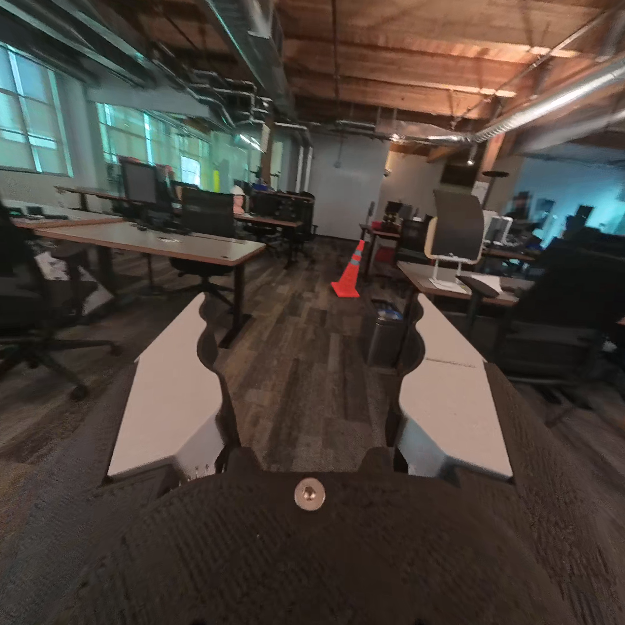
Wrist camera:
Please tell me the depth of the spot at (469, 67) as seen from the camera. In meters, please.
Approximately 4.20 meters.
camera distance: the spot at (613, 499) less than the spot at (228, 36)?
yes
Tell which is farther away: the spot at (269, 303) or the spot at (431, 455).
The spot at (269, 303) sits farther back.
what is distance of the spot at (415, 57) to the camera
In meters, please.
Its depth is about 4.22 meters.
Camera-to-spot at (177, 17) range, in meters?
Looks like 4.11 meters.
